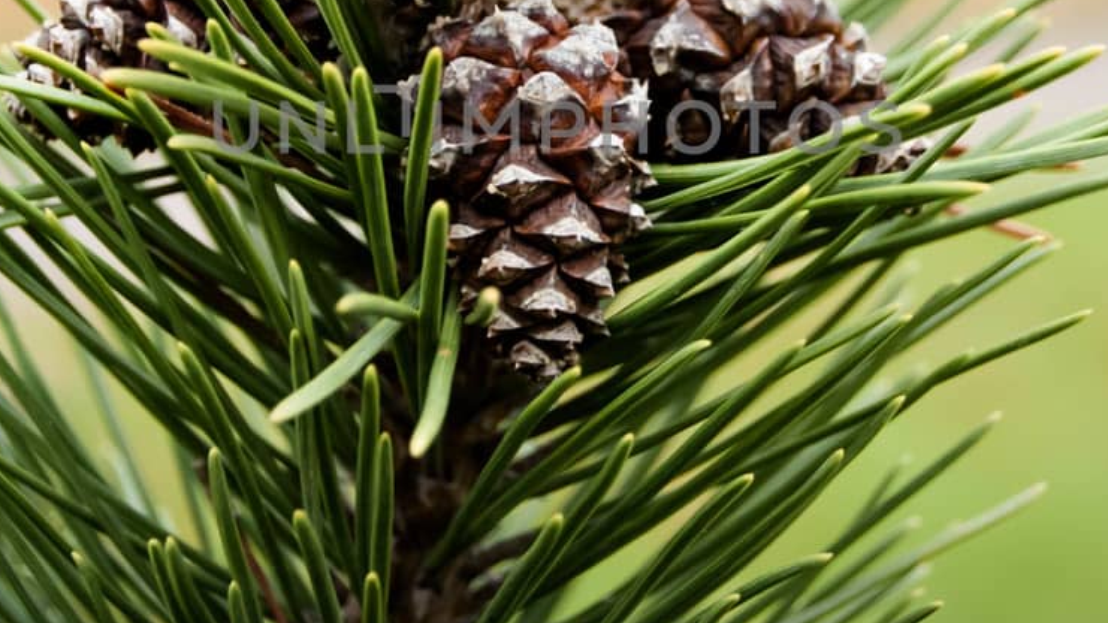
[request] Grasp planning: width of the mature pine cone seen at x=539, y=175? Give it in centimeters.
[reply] It's about 2.1 cm across.
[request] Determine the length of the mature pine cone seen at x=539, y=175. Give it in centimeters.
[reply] It's 3.8 cm long.
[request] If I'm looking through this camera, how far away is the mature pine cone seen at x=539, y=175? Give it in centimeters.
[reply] About 25.0 cm from the camera.
